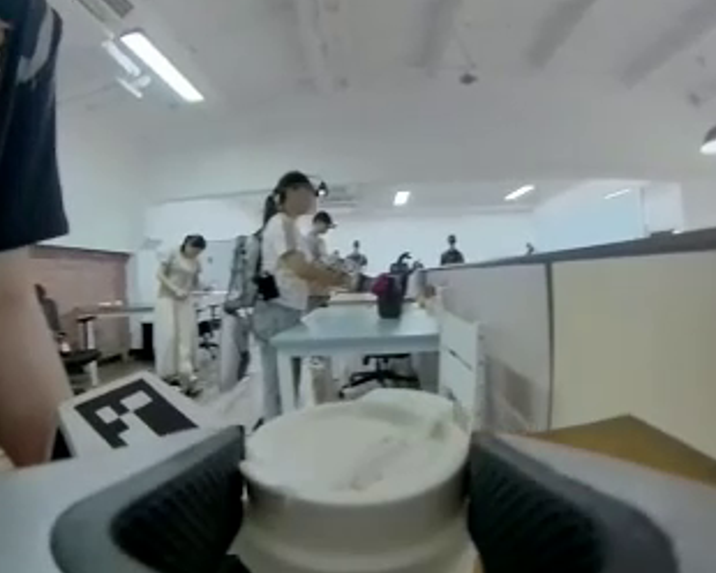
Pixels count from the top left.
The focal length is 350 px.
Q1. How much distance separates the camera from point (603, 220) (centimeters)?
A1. 441.6 cm

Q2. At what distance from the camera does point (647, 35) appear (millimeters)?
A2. 2706 mm

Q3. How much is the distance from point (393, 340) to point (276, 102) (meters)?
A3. 3.889 m

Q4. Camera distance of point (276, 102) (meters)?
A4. 3.999 m

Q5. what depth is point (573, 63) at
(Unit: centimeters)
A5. 347.1 cm

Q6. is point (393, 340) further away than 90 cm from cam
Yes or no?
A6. Yes

